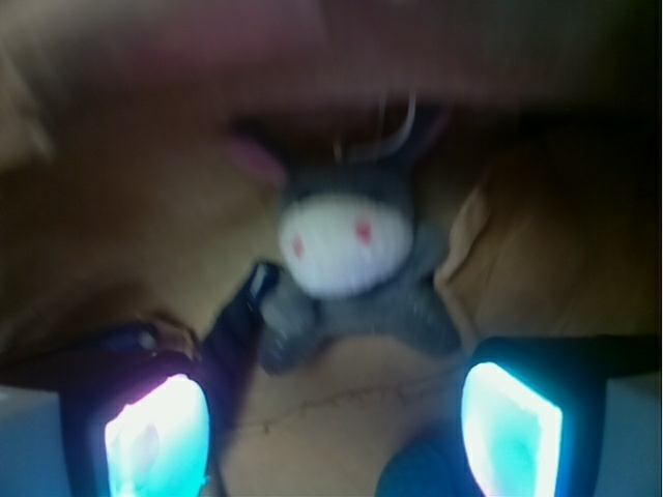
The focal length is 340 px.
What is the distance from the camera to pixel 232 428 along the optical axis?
128mm

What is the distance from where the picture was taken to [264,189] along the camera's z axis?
0.12 metres

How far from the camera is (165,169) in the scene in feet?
0.37

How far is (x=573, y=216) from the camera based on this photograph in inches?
4.00

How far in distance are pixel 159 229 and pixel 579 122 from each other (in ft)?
0.47

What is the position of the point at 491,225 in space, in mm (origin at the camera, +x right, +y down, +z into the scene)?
(56, -9, 107)

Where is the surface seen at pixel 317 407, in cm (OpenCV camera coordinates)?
(0.1, 5.5, 12.2)

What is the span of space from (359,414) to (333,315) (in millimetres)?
43

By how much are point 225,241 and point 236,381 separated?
0.05 metres

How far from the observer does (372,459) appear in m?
0.12

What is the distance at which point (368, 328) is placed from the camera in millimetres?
102

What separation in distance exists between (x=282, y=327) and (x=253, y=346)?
24 mm

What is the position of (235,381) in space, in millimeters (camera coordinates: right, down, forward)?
(-29, 46, 123)

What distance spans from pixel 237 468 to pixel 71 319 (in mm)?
93

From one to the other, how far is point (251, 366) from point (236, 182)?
67 millimetres

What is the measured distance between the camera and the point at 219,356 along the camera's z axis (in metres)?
0.12

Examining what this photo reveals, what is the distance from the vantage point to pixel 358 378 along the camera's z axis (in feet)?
0.39

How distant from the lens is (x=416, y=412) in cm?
11.3
